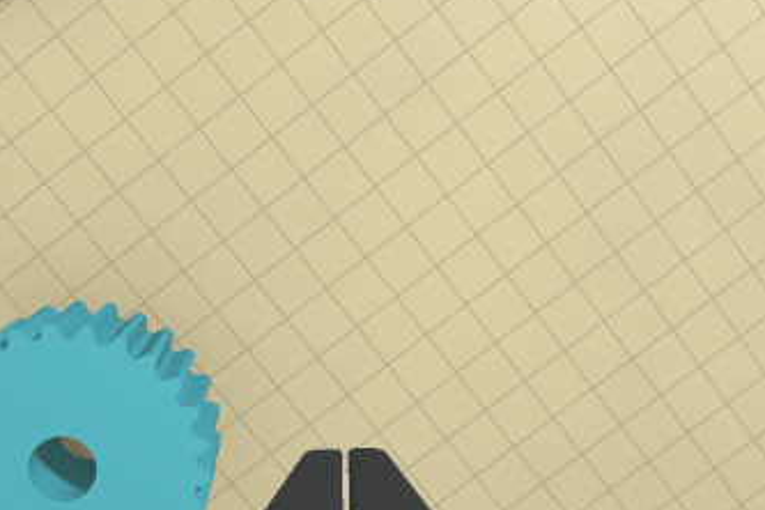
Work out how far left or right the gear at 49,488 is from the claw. left 6.0cm
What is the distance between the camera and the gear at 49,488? 16.6cm
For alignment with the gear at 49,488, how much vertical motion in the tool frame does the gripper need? down 4.6cm
